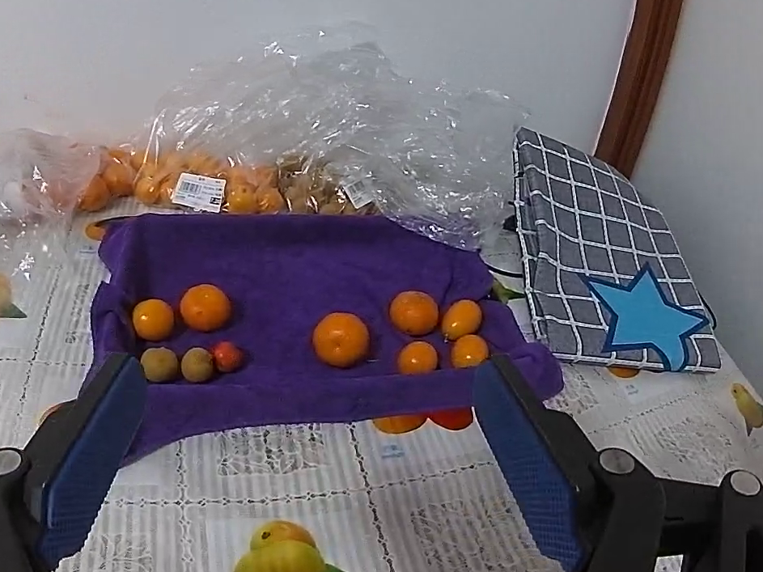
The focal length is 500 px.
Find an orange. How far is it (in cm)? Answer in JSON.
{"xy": [342, 339], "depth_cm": 37.2}
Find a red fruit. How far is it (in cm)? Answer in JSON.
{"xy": [230, 358], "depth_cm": 36.4}
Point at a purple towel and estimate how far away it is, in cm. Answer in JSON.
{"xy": [288, 270], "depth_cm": 48.1}
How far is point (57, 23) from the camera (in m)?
0.507
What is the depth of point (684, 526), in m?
0.056
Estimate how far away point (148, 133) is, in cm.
56.0
